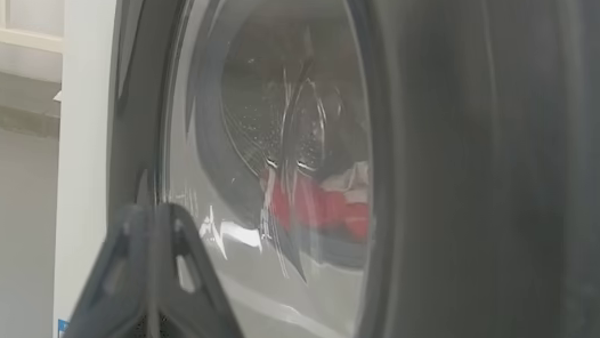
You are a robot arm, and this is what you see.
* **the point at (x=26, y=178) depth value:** 1.105 metres.
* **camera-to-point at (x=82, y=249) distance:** 0.570 metres.
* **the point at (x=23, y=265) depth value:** 0.865 metres.
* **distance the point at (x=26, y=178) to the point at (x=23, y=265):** 0.304 metres.
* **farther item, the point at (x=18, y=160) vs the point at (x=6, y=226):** The point at (x=18, y=160).
